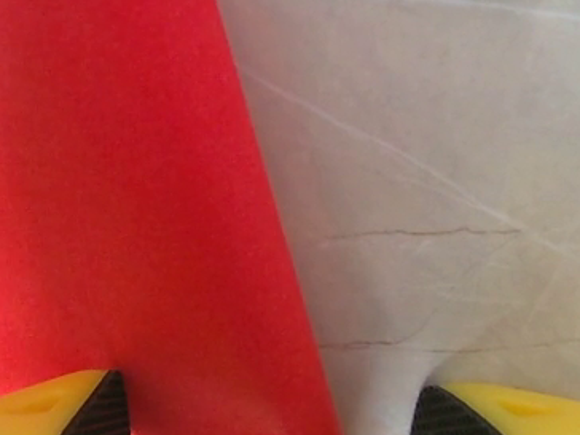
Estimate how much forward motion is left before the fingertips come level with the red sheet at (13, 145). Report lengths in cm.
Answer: 0.8 centimetres
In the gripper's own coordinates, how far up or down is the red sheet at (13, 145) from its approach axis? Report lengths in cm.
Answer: up: 3.8 centimetres
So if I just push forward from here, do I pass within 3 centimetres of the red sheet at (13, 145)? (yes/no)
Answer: no
